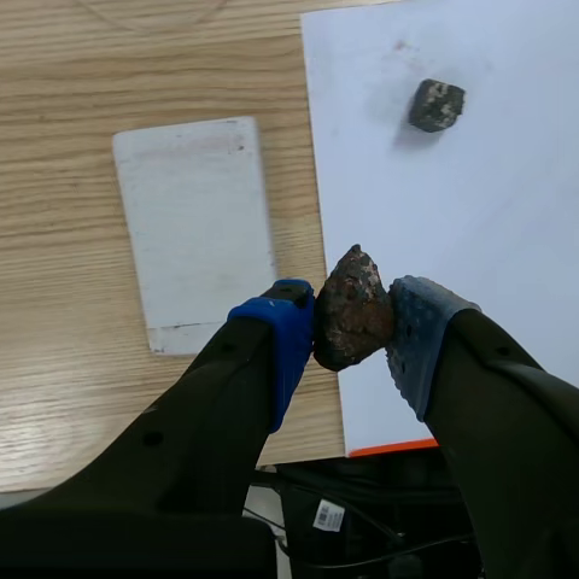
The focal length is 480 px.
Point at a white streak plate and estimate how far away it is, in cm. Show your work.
Location: (196, 229)
Edges: (131, 246), (269, 228)
Apparent span = sqrt((269 - 131)**2 + (246 - 228)**2) = 139 px
Physical span ~ 5.9 cm
Distance = focal length * physical span / apparent span = 480 * 5.9 / 139 = 20.4 cm
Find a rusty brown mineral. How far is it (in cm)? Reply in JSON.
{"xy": [352, 309], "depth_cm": 12.0}
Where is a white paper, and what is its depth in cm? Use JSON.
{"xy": [521, 205], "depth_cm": 21.6}
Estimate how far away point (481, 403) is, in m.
0.09
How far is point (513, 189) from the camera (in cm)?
21.5
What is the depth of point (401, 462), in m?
0.24
